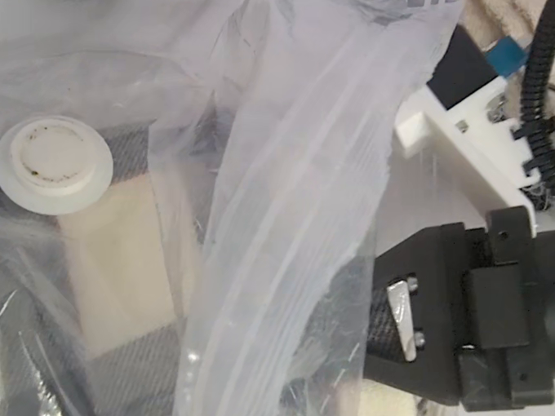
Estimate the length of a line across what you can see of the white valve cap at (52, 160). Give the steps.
True size ≈ 5.8 cm
Endpoints: (49, 117), (57, 214)
Size in the image = √((57 − 49)² + (214 − 117)²) = 97 px
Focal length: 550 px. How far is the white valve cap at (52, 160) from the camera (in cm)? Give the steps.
Distance = focal length × true size / size in the image = 550 × 5.8 / 97 = 32.9 cm
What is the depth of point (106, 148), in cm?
33.9
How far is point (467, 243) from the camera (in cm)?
22.2
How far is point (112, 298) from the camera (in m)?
0.335
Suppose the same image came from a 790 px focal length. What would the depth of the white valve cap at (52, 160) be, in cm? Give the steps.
Distance = focal length × true size / size in the image = 790 × 5.8 / 97 = 47.2 cm
